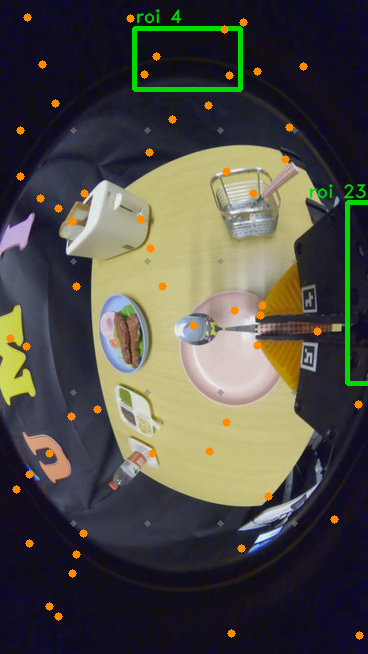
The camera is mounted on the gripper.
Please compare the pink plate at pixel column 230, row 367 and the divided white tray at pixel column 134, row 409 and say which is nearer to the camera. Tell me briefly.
The closer one is the pink plate.
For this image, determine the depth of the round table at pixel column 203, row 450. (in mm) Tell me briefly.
I'd say 332 mm.
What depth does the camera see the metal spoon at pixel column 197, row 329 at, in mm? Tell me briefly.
190 mm, roughly.
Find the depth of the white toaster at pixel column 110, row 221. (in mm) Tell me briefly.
Around 227 mm.
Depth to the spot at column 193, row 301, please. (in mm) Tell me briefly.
316 mm from the camera.
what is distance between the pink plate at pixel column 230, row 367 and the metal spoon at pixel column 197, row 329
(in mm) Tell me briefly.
Just about 144 mm.
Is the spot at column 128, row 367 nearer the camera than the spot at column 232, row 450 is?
No.
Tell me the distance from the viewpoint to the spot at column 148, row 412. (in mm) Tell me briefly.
388 mm or so.
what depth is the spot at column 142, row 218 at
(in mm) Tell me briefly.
295 mm.
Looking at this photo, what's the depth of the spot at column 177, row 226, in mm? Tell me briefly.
Depth: 311 mm.
